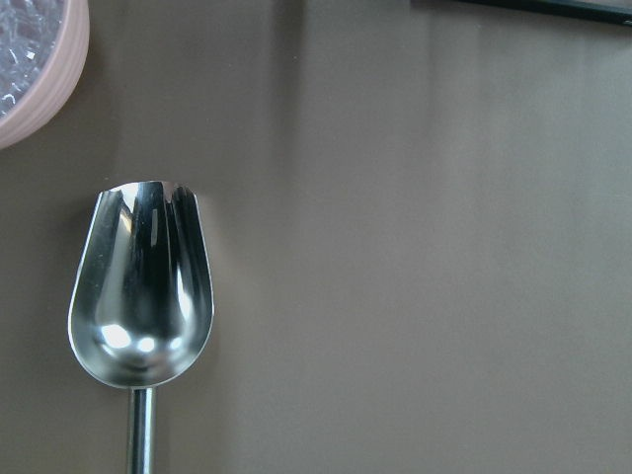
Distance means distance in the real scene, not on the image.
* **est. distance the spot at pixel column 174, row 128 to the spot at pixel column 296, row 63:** 10.8 centimeters
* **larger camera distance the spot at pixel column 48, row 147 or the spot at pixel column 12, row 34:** the spot at pixel column 48, row 147
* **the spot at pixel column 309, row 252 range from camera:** 35.9 centimeters
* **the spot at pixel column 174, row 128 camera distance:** 35.3 centimeters
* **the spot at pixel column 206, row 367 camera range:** 35.3 centimeters
